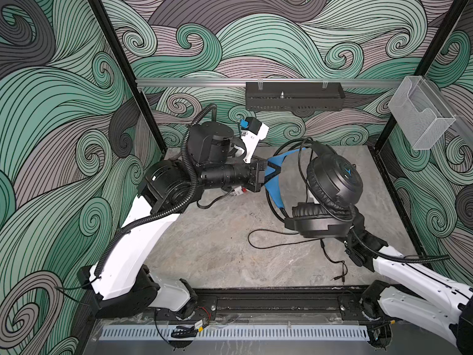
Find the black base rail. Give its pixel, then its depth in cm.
(289, 300), 77.9 cm
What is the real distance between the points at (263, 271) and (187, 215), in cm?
40.0
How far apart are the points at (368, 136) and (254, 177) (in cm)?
102.5
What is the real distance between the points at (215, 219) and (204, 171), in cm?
61.4
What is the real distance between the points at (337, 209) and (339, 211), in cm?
0.3
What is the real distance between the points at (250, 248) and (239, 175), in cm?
53.9
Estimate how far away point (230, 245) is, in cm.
89.4
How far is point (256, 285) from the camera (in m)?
0.796
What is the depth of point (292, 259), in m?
0.859
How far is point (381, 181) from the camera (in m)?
1.113
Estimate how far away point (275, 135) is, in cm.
123.6
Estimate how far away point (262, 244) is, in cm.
89.6
